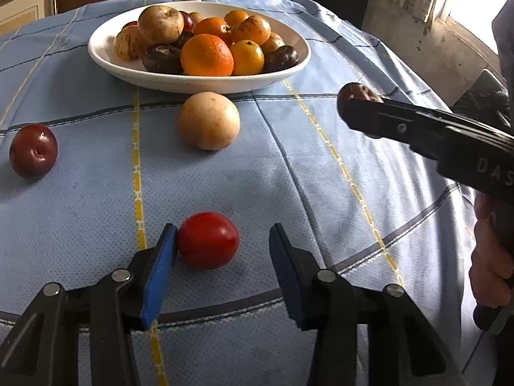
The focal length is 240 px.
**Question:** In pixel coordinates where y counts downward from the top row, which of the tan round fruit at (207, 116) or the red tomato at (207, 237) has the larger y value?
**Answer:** the red tomato

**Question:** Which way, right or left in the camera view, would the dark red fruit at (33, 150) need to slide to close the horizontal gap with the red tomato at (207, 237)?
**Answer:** right

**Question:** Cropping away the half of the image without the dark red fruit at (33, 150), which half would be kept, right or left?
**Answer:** left

